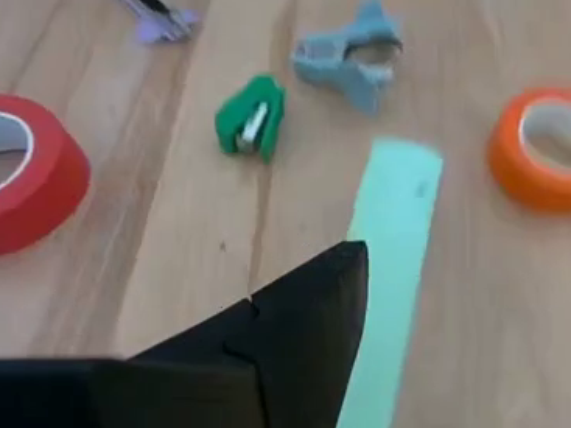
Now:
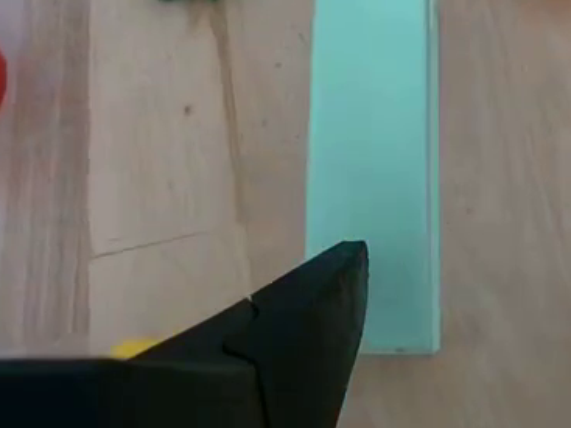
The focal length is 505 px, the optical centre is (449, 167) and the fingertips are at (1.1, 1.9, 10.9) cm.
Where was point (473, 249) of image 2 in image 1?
[421, 411]
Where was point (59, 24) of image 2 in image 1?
[141, 153]
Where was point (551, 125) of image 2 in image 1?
[500, 320]
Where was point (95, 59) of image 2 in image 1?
[161, 189]
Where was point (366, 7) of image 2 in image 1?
[388, 225]
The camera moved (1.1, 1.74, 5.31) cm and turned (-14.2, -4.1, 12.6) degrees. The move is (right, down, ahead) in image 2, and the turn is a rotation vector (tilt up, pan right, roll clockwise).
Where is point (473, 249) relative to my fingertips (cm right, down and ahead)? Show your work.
Same point in image 1: (421, 411)
Lens distortion: small
Corrected for the turn = (421, 411) rotated by (14.2, 4.1, -12.6) degrees = (494, 268)
Shift in x = 494 - 473 = 21 px
Pixels from centre = 494 - 449 = 45 px
Depth = (focal length × move right - pixels from centre × move ahead) / shift = (505 × 1.1 - 45 × 5.31) / 21 = (555.5 - 238.95) / 21 = 316.55 / 21 = 15.1 cm
Right of the camera = (x - centre x) × depth / focal length = (473 - 449) × 15.1 / 505 = 0.7 cm
Down from the camera = (y - centre y) × depth / focal length = (249 - 167) × 15.1 / 505 = 2.5 cm
Offset = (right, down, depth) - fingertips = (0.7, 2.5, 15.1) - (1.1, 1.9, 10.9) = (-0.4, 0.6, 4.2) cm
Between the fingers? no
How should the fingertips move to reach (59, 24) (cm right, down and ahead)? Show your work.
Same point in image 1: (141, 153)
Lens distortion: small
Corrected for the turn = (141, 153) rotated by (14.2, 4.1, -12.6) degrees = (173, 92)
Shift in x = 173 - 59 = 114 px
Pixels from centre = 173 - 449 = -276 px
Depth = (focal length × move right - pixels from centre × move ahead) / shift = (505 × 1.1 - (-276) × 5.31) / 114 = (555.5 - (-1465.56)) / 114 = 2021.06 / 114 = 17.7 cm
Right of the camera ≈ -13.8 cm
Down from the camera ≈ -5.1 cm
Offset = (right, down, depth) - fingertips = (-13.8, -5.1, 17.7) - (1.1, 1.9, 10.9) = (-14.9, -7.0, 6.8) cm
Between the fingers? no
